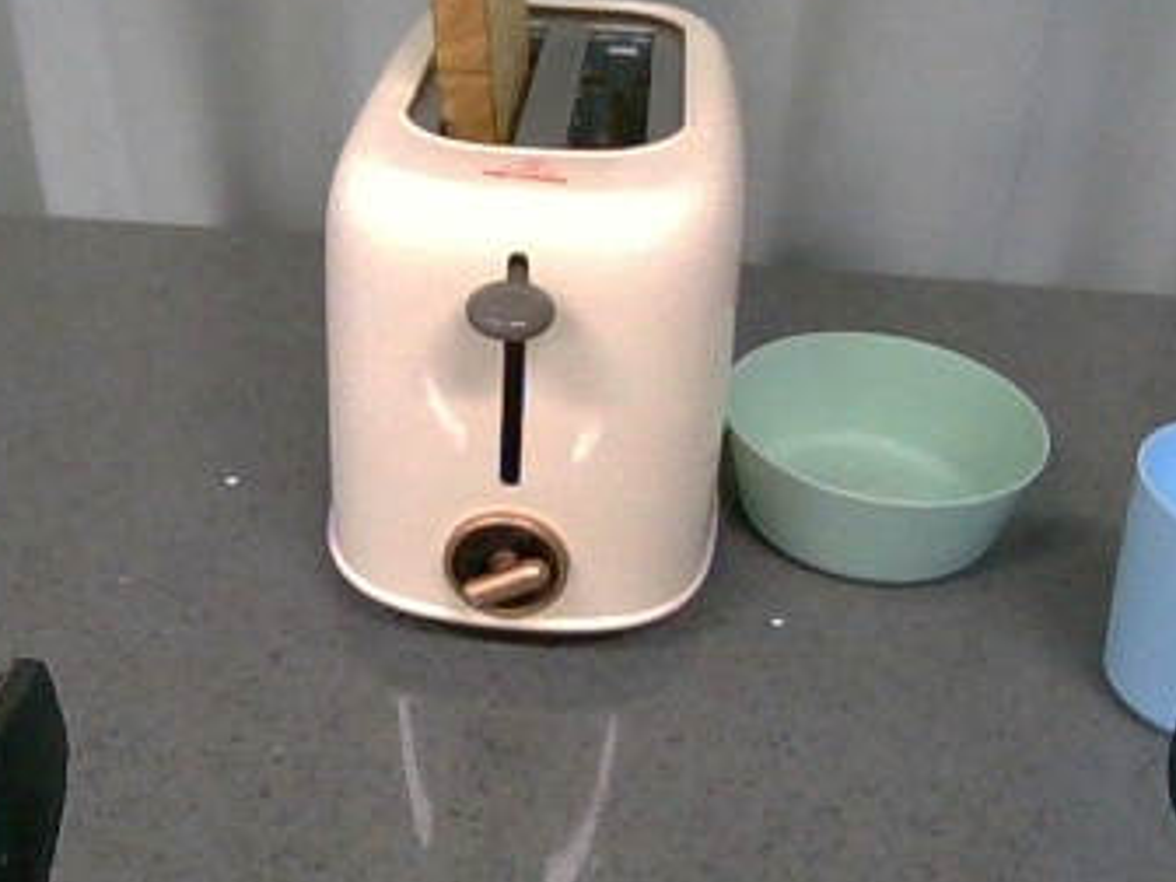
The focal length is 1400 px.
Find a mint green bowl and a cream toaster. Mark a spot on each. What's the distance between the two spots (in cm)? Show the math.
Mint green bowl: pixel (883, 449), depth: about 57.0 cm
Cream toaster: pixel (533, 292), depth: about 37.3 cm
Offset in the image plane: about 15.7 cm
Depth offset = 57.0 - 37.3 = 19.7 cm
Total distance = sqrt(offset in the image plane^2 + depth offset^2) = sqrt(15.7^2 + 19.7^2) = 25.2 cm
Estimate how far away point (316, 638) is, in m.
0.471
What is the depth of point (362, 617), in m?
0.480
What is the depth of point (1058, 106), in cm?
66.5
